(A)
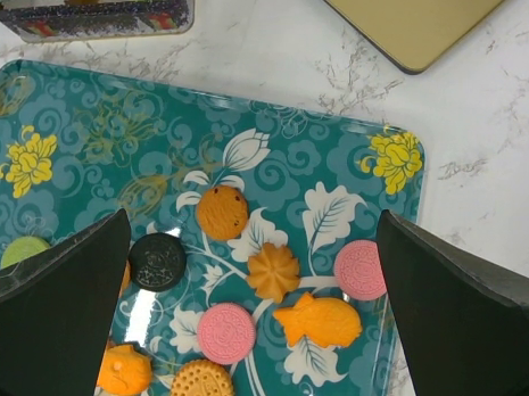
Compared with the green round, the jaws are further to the right in the image.
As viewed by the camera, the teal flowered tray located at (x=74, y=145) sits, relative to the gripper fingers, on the left.
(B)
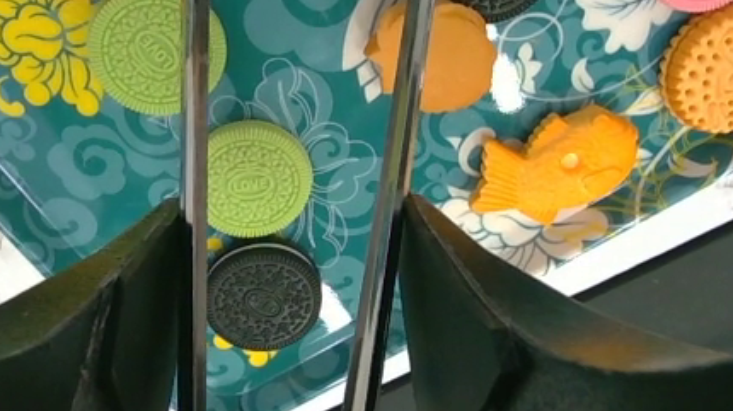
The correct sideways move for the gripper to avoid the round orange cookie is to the left.
